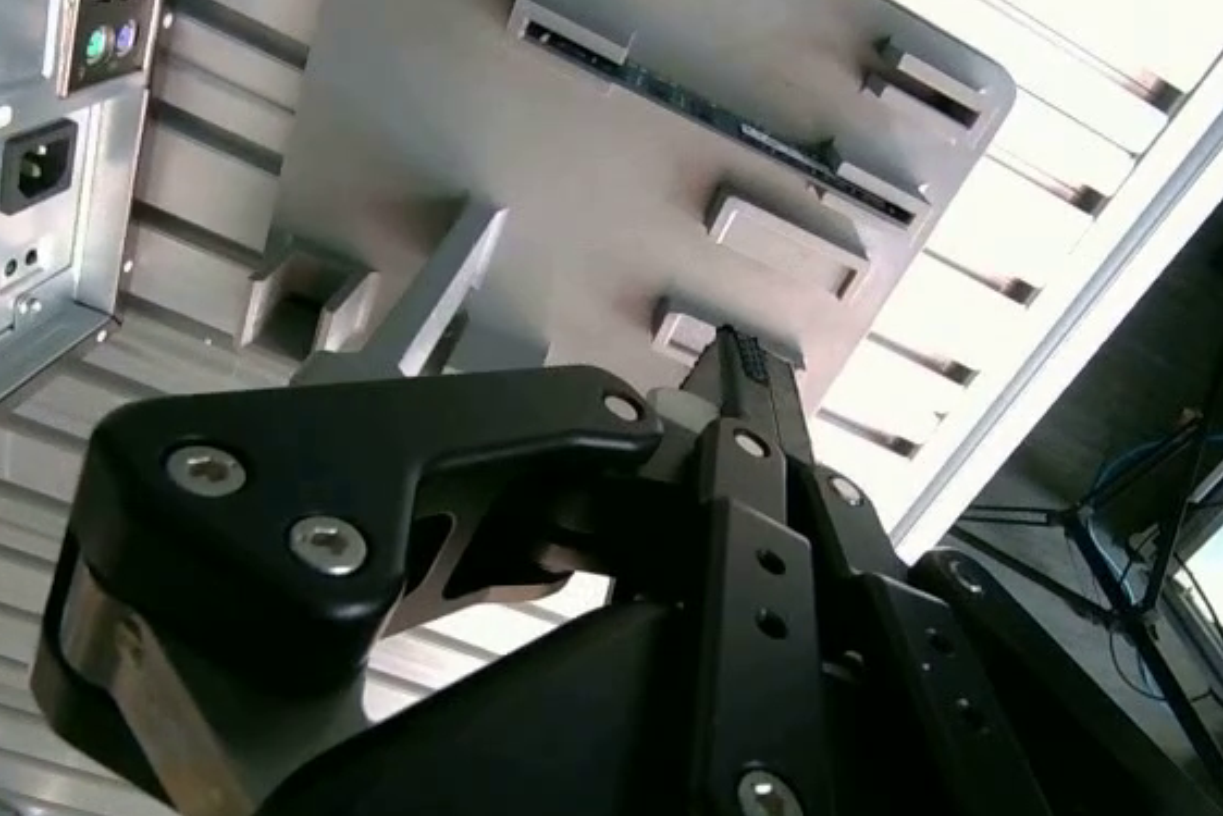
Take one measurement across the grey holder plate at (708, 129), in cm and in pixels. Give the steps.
Actual size ≈ 21.2 cm
Edges: (314, 51), (933, 221)
Size in pixels = √((933 - 314)² + (221 - 51)²) = 642 px
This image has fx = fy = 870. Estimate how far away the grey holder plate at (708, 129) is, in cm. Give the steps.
Depth = focal length · actual size / size in pixels = 870 · 21.2 / 642 = 28.7 cm
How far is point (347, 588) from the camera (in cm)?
7.2
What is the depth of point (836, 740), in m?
0.086
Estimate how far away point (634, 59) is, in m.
0.281
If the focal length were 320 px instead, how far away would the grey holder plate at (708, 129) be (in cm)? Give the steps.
Depth = focal length · actual size / size in pixels = 320 · 21.2 / 642 = 10.6 cm
